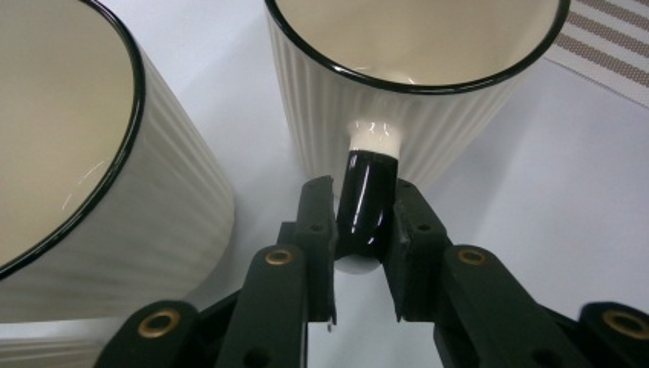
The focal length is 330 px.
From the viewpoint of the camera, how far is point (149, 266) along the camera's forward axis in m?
0.10

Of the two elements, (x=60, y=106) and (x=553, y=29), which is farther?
(x=60, y=106)

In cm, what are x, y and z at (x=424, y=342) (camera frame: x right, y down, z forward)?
(4.5, 7.0, 14.5)

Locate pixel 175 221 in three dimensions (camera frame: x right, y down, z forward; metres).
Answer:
(-0.045, 0.012, 0.101)

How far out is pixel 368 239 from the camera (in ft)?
0.28

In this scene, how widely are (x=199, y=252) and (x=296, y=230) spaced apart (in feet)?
0.22

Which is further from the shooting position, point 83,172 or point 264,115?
point 264,115

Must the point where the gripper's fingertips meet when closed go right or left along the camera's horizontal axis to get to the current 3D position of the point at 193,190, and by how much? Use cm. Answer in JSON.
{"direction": "left", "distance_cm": 5.3}

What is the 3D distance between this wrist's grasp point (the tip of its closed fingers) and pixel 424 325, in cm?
7.5

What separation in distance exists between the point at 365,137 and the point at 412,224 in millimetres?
24

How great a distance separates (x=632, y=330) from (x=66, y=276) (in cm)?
10.9

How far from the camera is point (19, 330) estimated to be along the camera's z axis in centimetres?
14.4

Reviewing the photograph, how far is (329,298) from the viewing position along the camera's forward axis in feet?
0.25

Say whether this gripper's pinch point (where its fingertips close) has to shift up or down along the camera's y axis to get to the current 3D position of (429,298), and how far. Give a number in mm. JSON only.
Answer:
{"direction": "down", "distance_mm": 20}

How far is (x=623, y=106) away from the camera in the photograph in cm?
19.0

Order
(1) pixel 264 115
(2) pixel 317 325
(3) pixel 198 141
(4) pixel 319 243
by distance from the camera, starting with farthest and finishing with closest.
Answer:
(1) pixel 264 115 → (2) pixel 317 325 → (3) pixel 198 141 → (4) pixel 319 243

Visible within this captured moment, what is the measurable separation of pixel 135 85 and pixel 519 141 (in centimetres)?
18.5

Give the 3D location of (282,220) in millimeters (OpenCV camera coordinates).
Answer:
(-20, 18, 164)

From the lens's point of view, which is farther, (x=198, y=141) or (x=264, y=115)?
(x=264, y=115)

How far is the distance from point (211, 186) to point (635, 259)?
19.9 centimetres

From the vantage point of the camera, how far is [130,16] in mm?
214

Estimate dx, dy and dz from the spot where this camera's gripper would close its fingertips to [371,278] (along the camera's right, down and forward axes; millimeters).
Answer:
(12, 38, 42)

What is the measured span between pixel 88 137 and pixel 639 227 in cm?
26.4

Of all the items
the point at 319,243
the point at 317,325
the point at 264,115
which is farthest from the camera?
the point at 264,115

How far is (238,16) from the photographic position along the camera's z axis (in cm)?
21.4

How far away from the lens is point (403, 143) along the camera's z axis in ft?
0.28

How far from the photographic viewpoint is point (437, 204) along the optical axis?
16.8 cm
